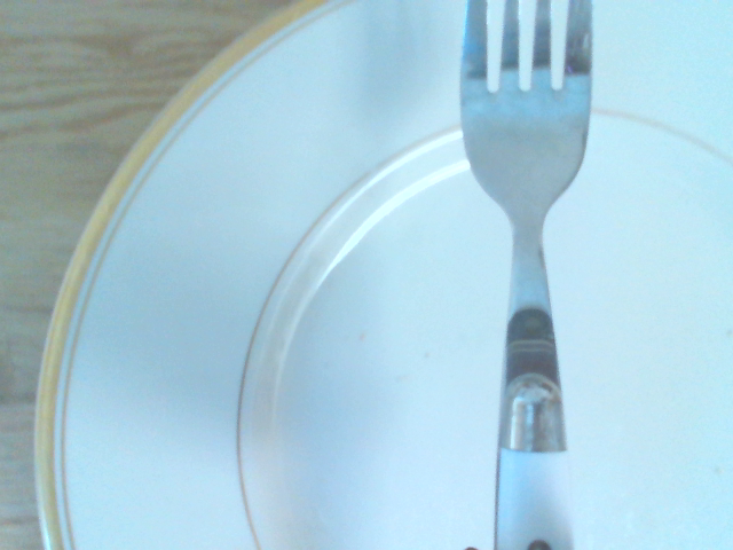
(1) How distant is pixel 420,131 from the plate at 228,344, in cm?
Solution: 7.3 cm
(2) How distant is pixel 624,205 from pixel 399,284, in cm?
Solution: 6.6 cm
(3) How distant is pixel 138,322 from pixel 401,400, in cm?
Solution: 6.9 cm
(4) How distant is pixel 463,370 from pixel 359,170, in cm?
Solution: 5.9 cm
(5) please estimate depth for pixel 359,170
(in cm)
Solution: 17.9 cm
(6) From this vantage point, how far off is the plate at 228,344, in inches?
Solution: 6.8 in
